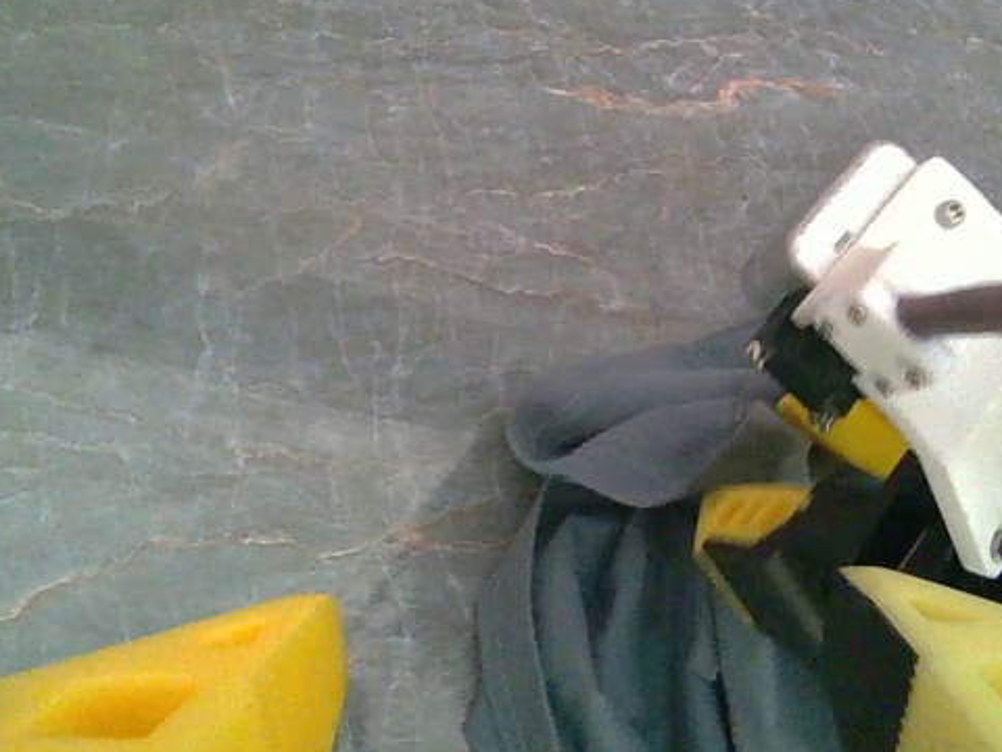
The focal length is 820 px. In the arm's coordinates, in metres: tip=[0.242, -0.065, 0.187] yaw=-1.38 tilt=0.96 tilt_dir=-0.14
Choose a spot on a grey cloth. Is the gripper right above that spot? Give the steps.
Grey cloth: pixel (631, 692)
Going straight down, the gripper lands at: (332, 659)
Offset right in the picture ~ 0.088 m
Offset up in the picture ~ -0.009 m
Picture right, in the arm's axes = (cos(yaw), sin(yaw)) = (cos(-1.38), sin(-1.38)) = (0.190, -0.982)
Picture up, in the arm's axes = (-sin(yaw), cos(yaw)) = (0.982, 0.190)
Move = offset right * picture right + offset up * picture up = 0.088 * (0.190, -0.982) + (-0.009) * (0.982, 0.190) = (0.008, -0.088) m
Target = tip + move = (0.242, -0.065) + (0.008, -0.088) = (0.250, -0.153) m
Length of the move = sqrt(0.008**2 + (-0.088)**2) = 0.088 m
Lined up (within 0.02 m)? 0.088 >= 0.02, so no
